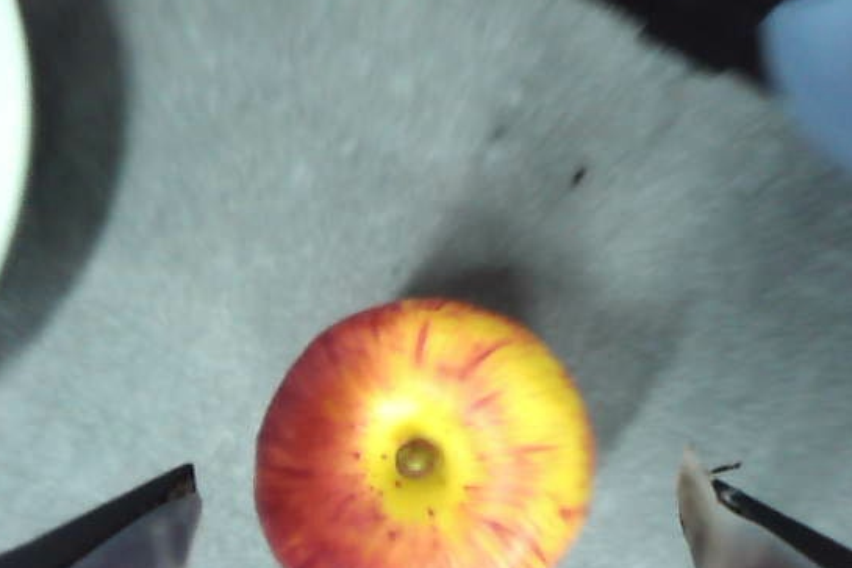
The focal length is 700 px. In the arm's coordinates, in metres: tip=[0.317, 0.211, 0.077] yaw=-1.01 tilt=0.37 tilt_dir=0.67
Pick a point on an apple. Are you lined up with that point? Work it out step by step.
Apple: at (422, 463)
Spot straight below the gripper: (444, 484)
Offset right in the picture ≈ -0.005 m
Offset up in the picture ≈ 0.003 m
Picture right, in the arm's axes = (cos(yaw), sin(yaw)) = (cos(-1.01), sin(-1.01)) = (0.532, -0.847)
Picture up, in the arm's axes = (-sin(yaw), cos(yaw)) = (0.847, 0.532)
Move = offset right · picture right + offset up · picture up = -0.005 · (0.532, -0.847) + 0.003 · (0.847, 0.532) = (0.000, 0.006) m
Target = tip + move = (0.317, 0.211) + (0.000, 0.006) = (0.317, 0.217) m
Length of the move = √(0.000² + 0.006²) = 0.006 m
Lined up (within 0.02 m)? 0.006 < 0.02, so yes
